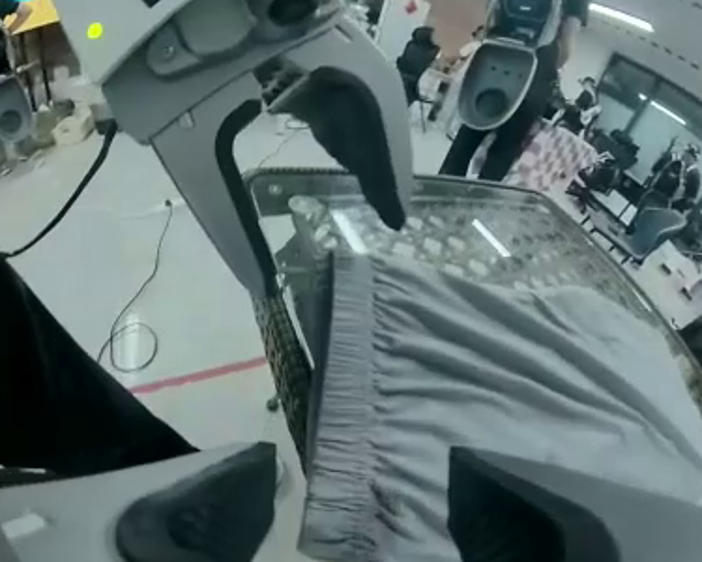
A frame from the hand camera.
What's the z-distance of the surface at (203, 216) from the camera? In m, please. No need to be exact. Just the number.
0.11
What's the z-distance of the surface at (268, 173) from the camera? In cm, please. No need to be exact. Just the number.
33
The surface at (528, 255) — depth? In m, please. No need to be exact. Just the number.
0.38
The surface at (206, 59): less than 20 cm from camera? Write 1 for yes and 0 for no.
1
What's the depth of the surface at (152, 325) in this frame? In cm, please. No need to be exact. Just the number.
89
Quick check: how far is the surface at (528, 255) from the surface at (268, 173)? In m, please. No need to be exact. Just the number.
0.38
